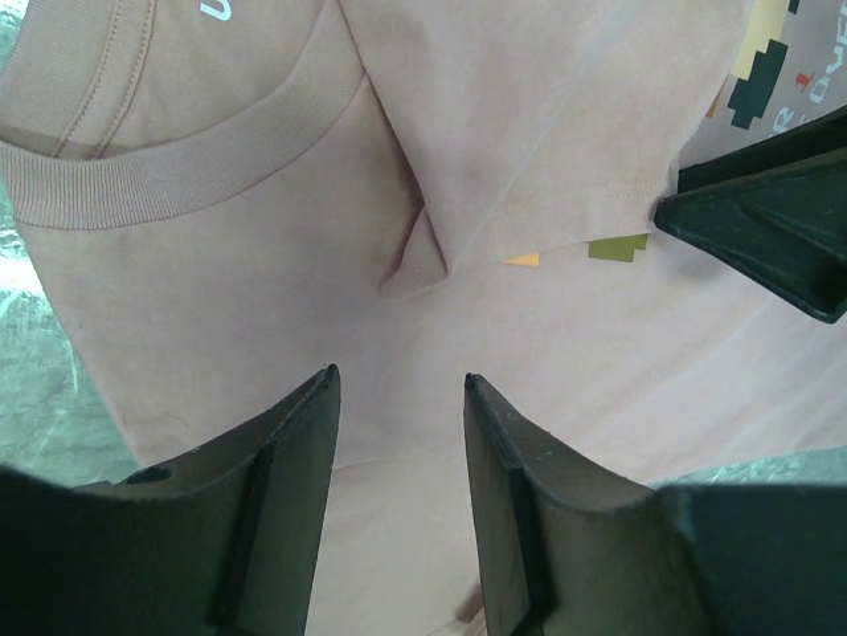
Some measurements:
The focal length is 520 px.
Query: Work out how far the gripper fingertips are from the t-shirt seen at <262, 192>. (Unit: mm) A rough figure will do. Digits only.
Result: 85
